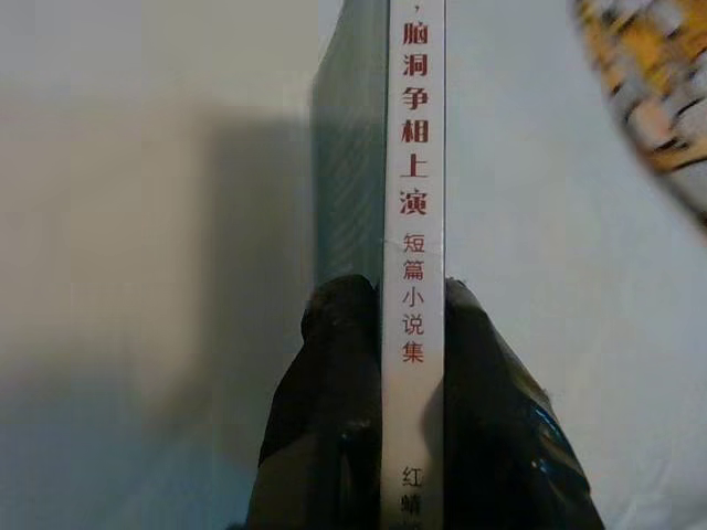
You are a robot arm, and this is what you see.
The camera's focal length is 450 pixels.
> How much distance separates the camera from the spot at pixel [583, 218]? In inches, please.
roughly 15.2 inches
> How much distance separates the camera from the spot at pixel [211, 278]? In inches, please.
roughly 8.1 inches
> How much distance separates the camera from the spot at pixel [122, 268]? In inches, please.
roughly 7.4 inches
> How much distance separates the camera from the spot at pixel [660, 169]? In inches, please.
roughly 18.7 inches
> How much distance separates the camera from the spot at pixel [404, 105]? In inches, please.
roughly 3.0 inches
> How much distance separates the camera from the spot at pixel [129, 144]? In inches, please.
roughly 8.1 inches
